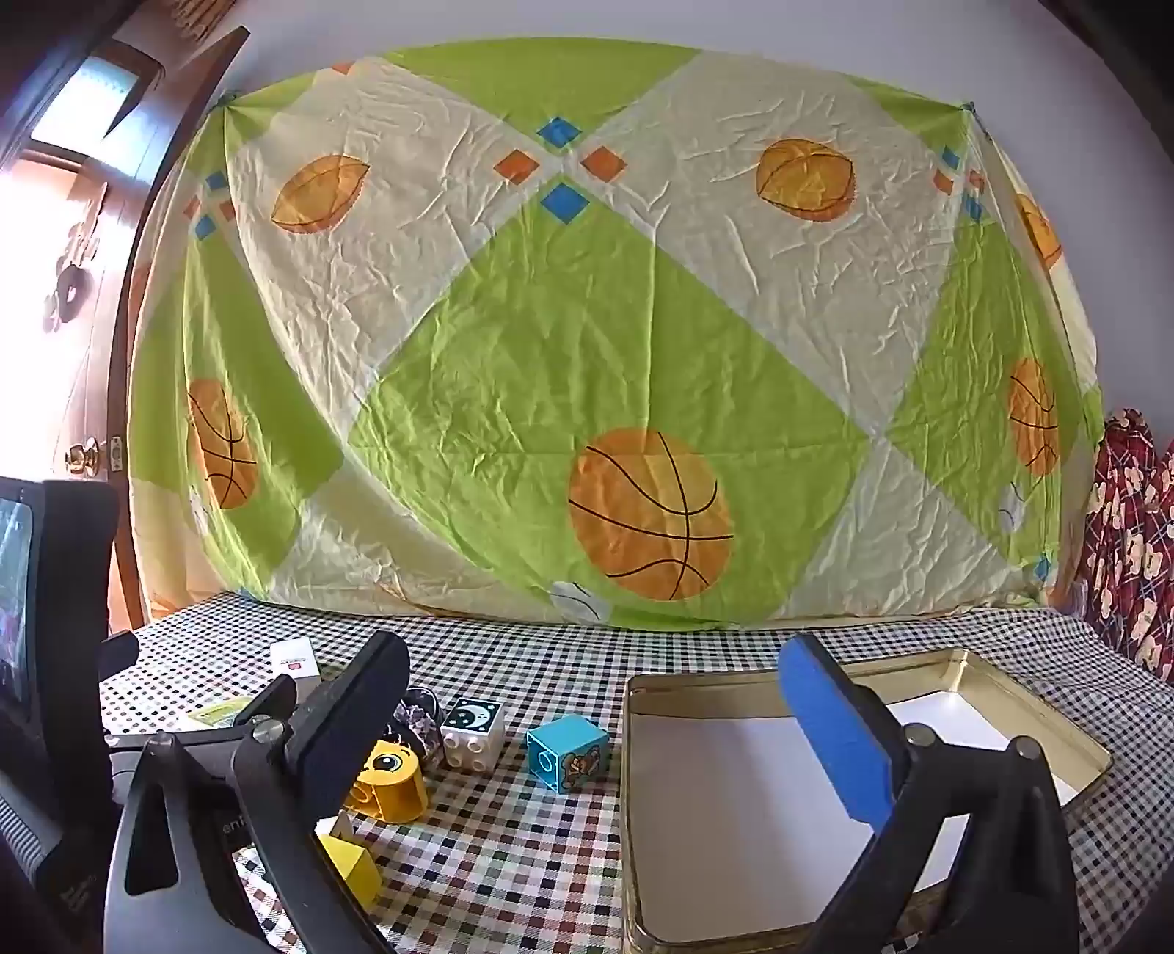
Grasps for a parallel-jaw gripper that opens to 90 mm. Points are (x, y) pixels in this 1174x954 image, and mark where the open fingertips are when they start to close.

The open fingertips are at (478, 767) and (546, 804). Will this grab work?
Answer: No

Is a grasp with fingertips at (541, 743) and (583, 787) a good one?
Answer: Yes

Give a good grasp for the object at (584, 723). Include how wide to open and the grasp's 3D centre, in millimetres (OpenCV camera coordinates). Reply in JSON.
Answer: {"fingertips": [[523, 751], [594, 782]], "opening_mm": 54, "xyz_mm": [-22, 159, 241]}

